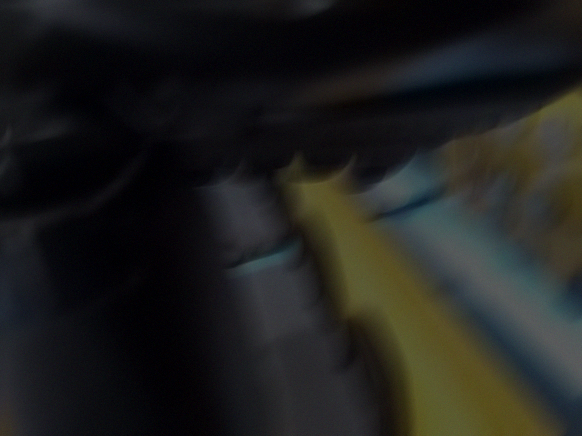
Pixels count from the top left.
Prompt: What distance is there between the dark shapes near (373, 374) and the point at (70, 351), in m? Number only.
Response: 0.456

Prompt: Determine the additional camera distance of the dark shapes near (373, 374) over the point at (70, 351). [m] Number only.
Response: 0.406

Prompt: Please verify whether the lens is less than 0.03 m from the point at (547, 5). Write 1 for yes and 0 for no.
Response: 0

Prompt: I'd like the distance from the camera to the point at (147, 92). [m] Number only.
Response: 0.053

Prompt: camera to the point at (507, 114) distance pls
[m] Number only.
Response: 0.067

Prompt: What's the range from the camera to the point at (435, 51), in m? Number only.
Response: 0.054

